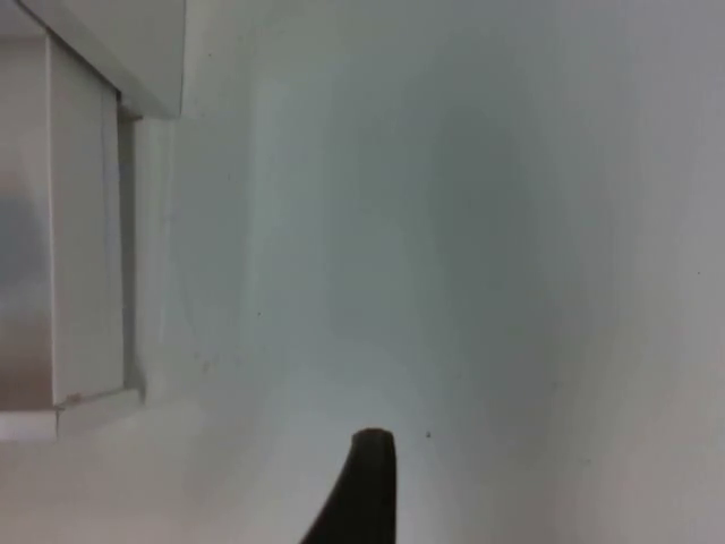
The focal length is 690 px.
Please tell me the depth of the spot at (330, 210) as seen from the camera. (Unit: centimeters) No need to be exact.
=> 34 cm
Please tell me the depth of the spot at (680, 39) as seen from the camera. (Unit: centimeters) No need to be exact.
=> 34 cm
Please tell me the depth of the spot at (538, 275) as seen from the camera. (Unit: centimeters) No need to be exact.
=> 33 cm
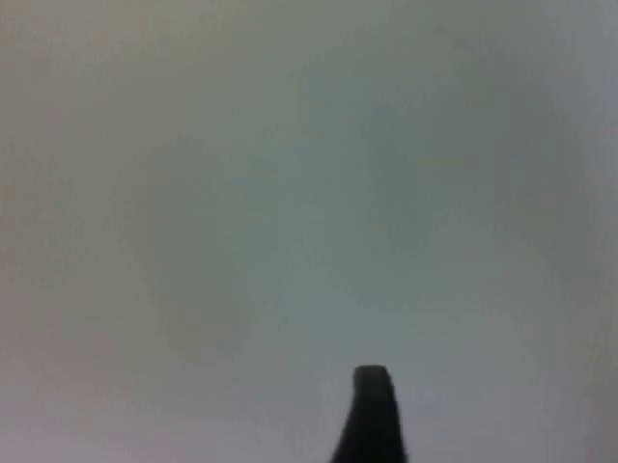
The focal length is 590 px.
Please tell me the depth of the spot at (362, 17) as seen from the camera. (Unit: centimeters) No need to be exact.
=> 32 cm
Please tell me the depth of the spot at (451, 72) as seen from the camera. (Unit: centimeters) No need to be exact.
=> 32 cm
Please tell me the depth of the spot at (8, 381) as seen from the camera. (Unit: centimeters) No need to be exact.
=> 28 cm
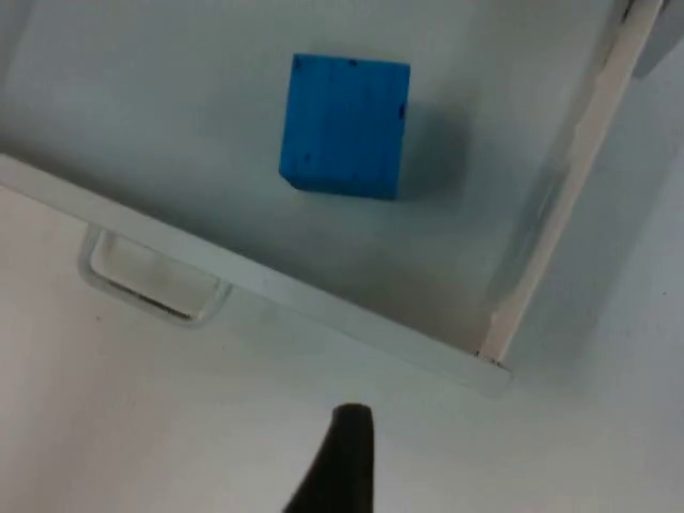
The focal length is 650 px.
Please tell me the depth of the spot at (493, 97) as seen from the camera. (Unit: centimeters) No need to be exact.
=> 33 cm
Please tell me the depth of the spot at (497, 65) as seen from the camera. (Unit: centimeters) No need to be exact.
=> 33 cm
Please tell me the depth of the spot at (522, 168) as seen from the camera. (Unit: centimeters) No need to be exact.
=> 33 cm
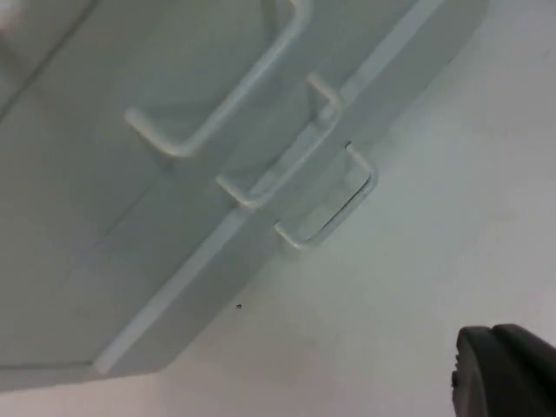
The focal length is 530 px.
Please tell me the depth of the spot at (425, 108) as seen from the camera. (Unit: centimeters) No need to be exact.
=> 36 cm
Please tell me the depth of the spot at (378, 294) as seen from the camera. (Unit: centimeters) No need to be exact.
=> 35 cm
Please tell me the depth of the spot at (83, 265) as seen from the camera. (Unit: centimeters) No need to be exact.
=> 22 cm
